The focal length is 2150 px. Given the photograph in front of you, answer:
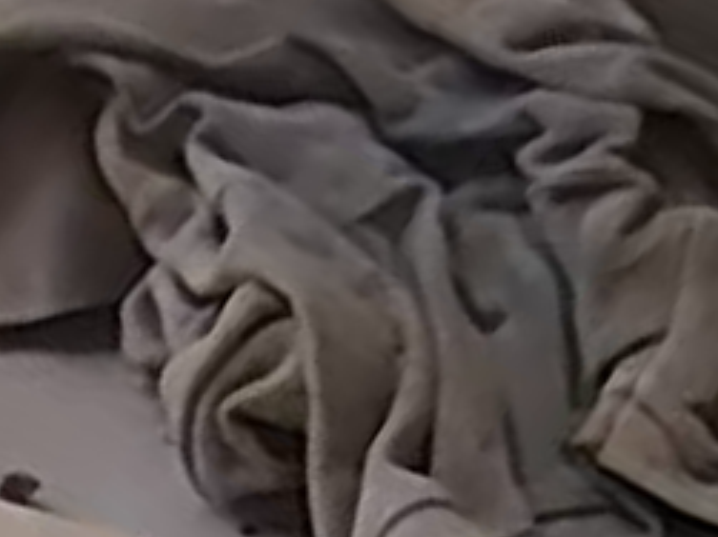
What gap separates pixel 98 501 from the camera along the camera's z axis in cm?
49.3

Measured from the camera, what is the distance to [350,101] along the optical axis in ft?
1.855

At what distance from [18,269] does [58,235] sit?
0.056ft

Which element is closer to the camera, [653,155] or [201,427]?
[201,427]

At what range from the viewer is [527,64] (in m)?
0.558

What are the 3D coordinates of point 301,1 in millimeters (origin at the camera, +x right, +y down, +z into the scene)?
(-16, -74, 593)

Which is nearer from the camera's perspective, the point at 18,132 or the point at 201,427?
the point at 201,427

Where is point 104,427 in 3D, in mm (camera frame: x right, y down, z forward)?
(-64, 40, 536)

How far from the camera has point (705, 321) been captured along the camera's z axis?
0.509 m

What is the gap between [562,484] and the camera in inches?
19.00

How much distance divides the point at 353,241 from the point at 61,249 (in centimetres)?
10.0

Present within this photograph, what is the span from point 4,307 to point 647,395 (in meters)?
0.187

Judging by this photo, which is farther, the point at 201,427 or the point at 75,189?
the point at 75,189

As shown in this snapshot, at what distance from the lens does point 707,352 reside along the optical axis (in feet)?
1.640

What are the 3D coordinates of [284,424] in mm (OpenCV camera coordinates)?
(-16, 34, 470)

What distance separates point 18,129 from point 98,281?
0.046 meters

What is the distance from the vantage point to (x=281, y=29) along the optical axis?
0.580 meters

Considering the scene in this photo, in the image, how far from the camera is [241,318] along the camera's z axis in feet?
1.584

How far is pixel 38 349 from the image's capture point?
1.878 ft

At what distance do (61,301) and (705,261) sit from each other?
6.76 inches

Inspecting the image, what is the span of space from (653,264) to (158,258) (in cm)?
12.4
